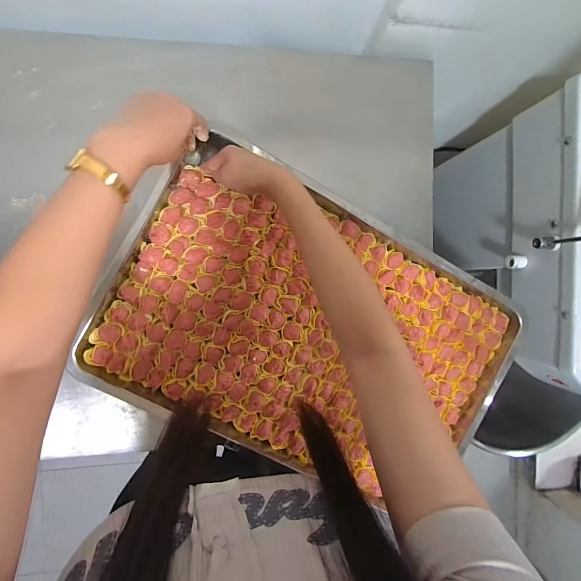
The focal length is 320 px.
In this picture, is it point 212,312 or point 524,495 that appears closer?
point 212,312

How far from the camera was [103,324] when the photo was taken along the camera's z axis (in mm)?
441

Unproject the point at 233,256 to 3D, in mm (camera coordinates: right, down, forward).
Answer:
(-82, -49, 469)

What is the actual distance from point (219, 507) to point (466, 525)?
0.561ft

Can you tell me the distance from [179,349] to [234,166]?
258 mm

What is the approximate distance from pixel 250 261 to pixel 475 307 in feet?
1.173

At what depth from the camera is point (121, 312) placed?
444mm

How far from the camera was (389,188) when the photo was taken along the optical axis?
0.547m

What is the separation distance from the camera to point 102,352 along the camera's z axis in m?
0.444

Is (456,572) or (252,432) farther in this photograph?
(252,432)

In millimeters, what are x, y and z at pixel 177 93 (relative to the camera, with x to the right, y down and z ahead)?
(-176, -308, 506)

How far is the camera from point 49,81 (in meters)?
0.455

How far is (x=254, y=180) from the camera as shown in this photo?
1.205 feet

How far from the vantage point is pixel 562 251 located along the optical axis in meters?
0.501

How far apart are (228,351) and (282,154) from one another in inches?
14.06

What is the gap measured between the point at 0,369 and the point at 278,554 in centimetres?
21.9

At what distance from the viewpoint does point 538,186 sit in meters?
0.548

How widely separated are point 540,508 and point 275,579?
5.190 feet

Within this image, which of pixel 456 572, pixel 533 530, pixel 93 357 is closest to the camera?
pixel 456 572

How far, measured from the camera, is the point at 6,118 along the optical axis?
452 millimetres

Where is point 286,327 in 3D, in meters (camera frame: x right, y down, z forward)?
(-0.005, 0.054, 0.478)

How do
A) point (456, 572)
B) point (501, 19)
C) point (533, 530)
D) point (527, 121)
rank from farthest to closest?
point (533, 530) > point (527, 121) > point (501, 19) > point (456, 572)
